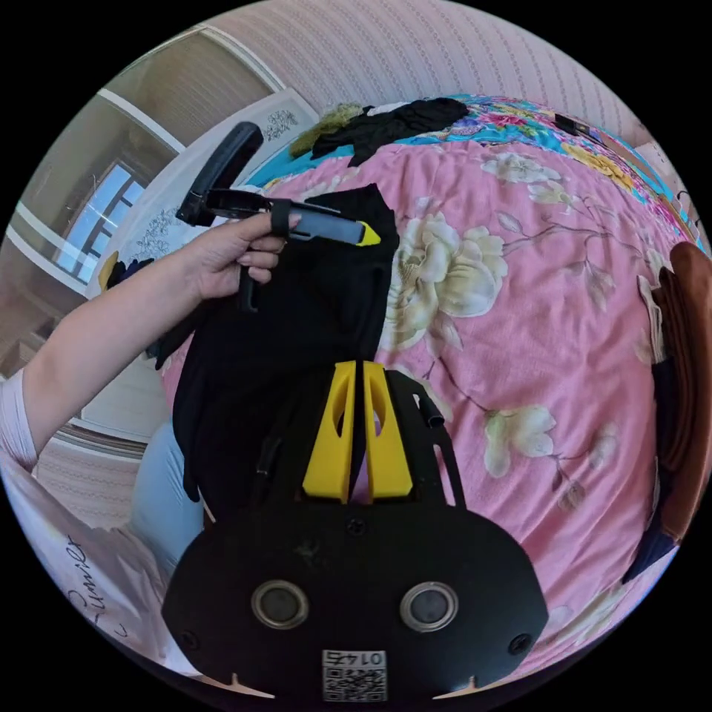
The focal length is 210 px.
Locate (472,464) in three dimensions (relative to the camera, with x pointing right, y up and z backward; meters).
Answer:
(0.092, -0.080, -0.137)

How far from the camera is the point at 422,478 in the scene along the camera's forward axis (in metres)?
0.060

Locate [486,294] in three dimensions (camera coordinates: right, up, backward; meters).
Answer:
(0.134, 0.070, -0.182)

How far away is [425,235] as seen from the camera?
24.3 cm

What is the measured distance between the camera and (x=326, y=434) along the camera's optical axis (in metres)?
0.076

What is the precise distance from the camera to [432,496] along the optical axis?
5.4 centimetres

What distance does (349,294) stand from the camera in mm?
241

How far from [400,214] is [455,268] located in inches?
5.91

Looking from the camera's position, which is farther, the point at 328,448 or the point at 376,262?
the point at 376,262

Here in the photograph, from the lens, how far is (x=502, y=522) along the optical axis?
10.6 cm

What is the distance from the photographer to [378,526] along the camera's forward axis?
0.043m

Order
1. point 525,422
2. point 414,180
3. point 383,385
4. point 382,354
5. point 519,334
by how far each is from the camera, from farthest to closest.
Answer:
point 414,180
point 382,354
point 519,334
point 525,422
point 383,385

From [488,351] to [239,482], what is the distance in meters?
0.338

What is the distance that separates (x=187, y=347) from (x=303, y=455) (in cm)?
60.8

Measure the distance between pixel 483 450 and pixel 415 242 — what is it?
258 millimetres

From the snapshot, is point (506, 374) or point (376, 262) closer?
point (506, 374)

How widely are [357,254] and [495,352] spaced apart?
204 mm

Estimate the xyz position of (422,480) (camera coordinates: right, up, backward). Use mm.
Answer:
(22, -38, -59)

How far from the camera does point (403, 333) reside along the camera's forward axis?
8.57 inches

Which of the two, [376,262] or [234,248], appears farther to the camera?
[376,262]

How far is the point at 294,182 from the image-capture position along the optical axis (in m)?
0.528

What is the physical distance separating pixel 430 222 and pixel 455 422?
0.858ft

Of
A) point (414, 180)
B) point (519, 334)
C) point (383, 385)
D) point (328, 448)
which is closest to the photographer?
point (328, 448)
